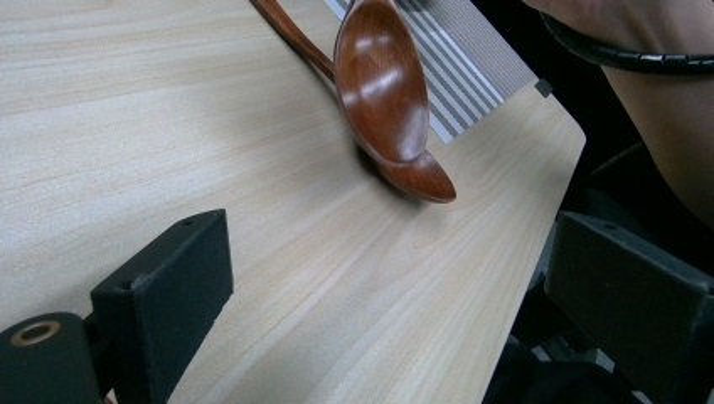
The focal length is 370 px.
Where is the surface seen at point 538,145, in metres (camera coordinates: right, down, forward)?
(0.177, -0.056, 0.356)

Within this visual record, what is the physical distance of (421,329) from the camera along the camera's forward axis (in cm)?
16.1

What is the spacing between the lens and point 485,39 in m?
0.431

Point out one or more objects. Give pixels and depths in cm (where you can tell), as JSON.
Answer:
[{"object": "wooden spoons", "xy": [383, 83]}, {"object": "striped mat", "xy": [470, 68], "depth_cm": 35.6}]

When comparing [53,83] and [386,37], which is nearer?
[53,83]

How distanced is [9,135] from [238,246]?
0.248 feet

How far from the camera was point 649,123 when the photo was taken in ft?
0.771

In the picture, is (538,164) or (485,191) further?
(538,164)

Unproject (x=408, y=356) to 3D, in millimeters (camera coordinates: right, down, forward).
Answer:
(21, 63, 150)

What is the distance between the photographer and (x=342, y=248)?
0.522 feet

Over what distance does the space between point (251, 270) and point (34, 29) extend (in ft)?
0.384

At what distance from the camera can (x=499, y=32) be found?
530 millimetres

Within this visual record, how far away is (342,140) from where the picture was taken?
0.195 meters

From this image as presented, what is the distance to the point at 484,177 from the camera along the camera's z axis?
262 mm

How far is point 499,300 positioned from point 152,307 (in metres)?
0.185

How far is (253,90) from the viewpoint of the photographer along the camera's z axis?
0.177 m

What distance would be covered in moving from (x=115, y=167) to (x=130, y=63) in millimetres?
51

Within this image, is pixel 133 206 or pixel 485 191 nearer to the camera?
pixel 133 206
